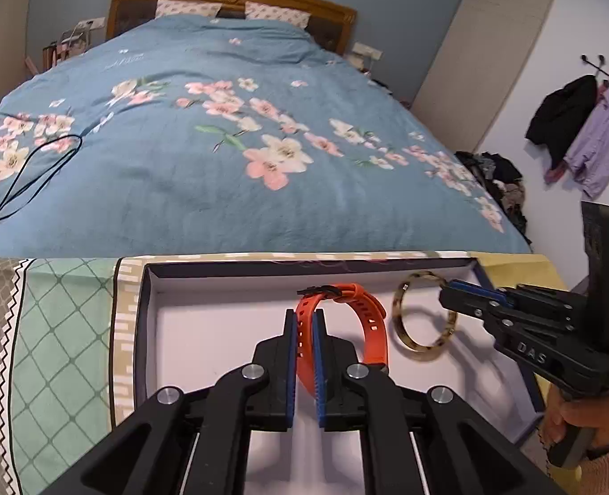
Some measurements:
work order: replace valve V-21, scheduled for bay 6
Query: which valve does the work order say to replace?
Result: it says to replace valve V-21.
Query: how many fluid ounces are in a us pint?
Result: 16 fluid ounces
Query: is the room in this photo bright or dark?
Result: bright
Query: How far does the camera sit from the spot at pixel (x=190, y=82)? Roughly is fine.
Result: 50 centimetres
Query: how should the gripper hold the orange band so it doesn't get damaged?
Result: gently, without squeezing too hard
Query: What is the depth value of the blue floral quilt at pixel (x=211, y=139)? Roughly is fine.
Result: 37 centimetres
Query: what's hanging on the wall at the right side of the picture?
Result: some clothes are hanging there, one black and one light purple.
